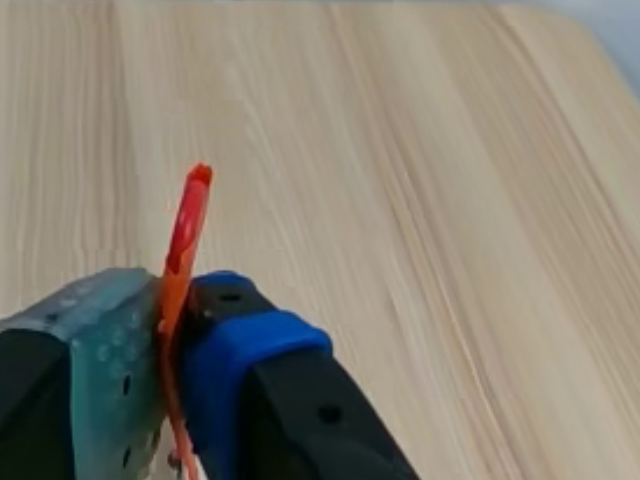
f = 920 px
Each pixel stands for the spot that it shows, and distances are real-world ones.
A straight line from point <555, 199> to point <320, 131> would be 16.7 cm long.
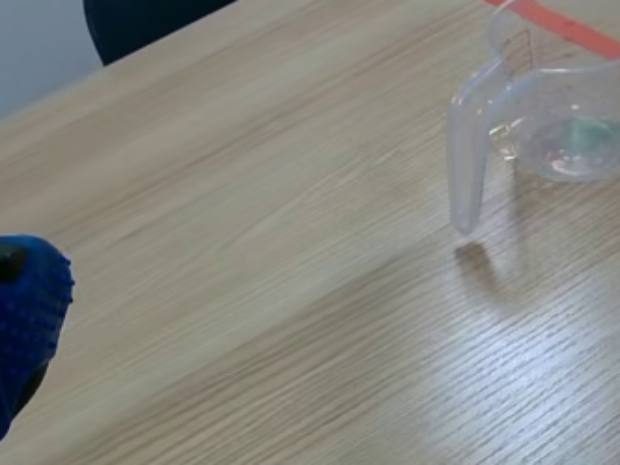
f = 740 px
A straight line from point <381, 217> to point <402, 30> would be 21.5 cm long.
